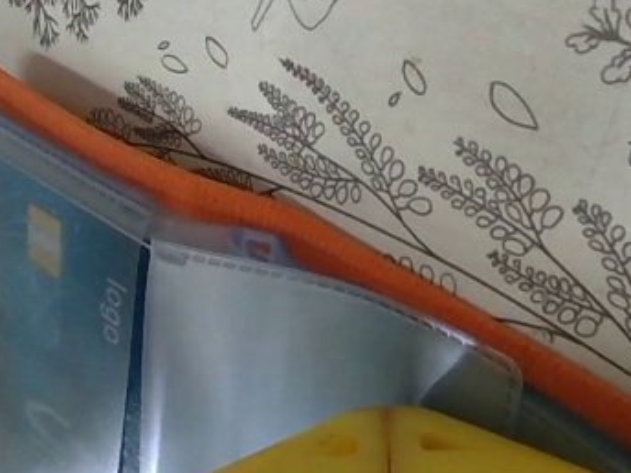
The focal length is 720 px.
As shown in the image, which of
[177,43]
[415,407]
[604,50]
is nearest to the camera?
[604,50]

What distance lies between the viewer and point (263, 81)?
10.1 centimetres

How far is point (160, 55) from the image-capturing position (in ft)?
0.38

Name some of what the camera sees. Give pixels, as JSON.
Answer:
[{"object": "clear sleeve leaf", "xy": [303, 351]}]

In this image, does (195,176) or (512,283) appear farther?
(195,176)

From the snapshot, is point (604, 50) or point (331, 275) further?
point (331, 275)

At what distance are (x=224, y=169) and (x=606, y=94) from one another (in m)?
0.06

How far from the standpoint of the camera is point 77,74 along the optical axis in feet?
0.43

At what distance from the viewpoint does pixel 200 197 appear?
4.21 inches

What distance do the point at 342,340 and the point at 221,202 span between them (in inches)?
1.10

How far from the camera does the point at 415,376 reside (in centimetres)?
8.9

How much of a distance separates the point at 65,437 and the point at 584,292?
10.1 cm

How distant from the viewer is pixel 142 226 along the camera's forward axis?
0.11 meters

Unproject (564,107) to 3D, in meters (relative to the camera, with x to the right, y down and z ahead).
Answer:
(0.026, -0.014, 0.073)

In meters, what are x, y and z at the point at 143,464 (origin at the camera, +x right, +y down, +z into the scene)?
(-0.028, 0.037, 0.123)

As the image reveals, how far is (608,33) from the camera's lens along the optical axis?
0.224 feet

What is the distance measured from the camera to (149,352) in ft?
0.37
